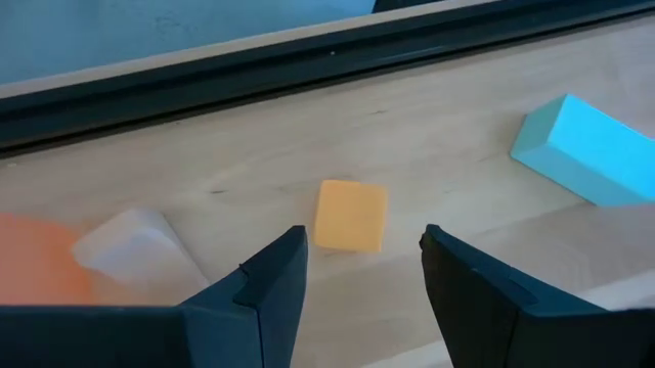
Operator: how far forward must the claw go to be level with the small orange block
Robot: Something like 3.9 centimeters.
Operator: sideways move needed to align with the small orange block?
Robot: Something like 0.2 centimeters to the left.
